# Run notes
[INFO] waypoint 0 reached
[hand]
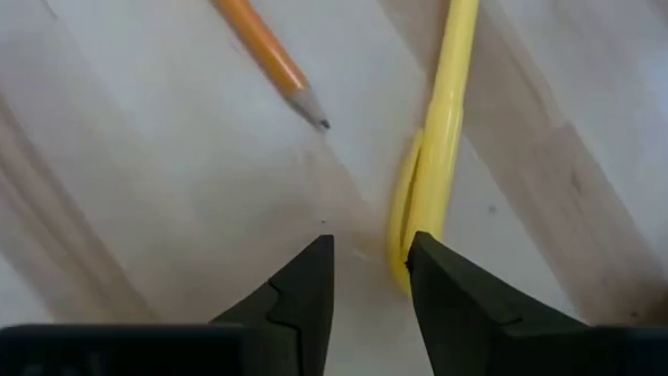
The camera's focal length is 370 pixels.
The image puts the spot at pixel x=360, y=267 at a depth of 111 mm.
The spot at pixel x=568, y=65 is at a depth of 133 mm.
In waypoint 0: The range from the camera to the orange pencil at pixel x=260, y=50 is 108 mm.
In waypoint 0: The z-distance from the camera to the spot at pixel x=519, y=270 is 123 mm.
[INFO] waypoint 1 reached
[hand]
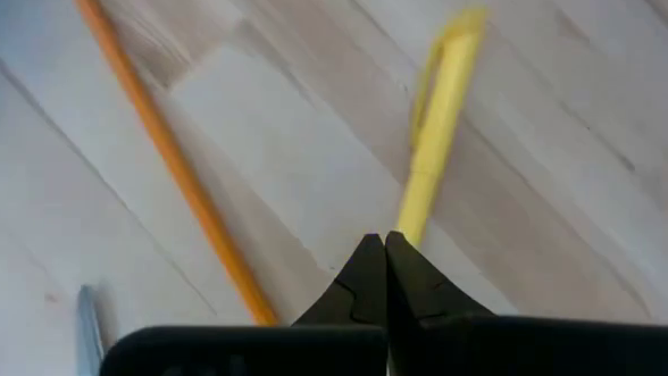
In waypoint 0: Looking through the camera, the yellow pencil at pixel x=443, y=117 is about 115 mm away.
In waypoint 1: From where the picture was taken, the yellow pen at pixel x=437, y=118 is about 135 mm away.
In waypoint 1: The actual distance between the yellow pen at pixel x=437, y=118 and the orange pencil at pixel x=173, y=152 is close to 103 mm.
